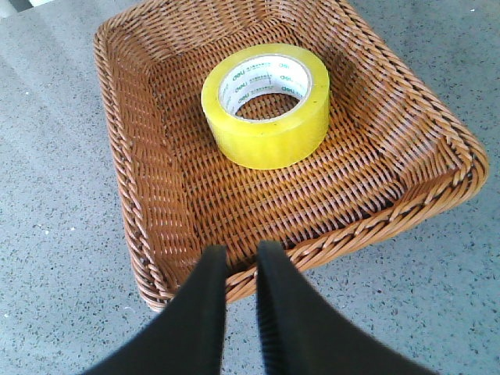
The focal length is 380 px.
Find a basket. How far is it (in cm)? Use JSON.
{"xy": [396, 160], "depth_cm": 31.2}
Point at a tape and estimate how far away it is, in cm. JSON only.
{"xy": [271, 144], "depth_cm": 30.7}
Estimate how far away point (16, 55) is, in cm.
53.4
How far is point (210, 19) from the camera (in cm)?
44.2
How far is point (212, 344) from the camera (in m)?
0.068
